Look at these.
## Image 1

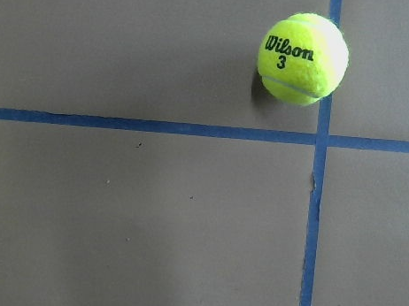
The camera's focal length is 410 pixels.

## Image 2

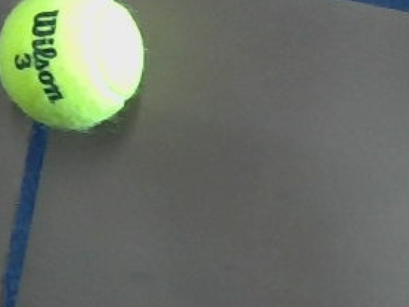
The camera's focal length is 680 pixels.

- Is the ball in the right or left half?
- Left.
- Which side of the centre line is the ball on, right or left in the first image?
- Right.
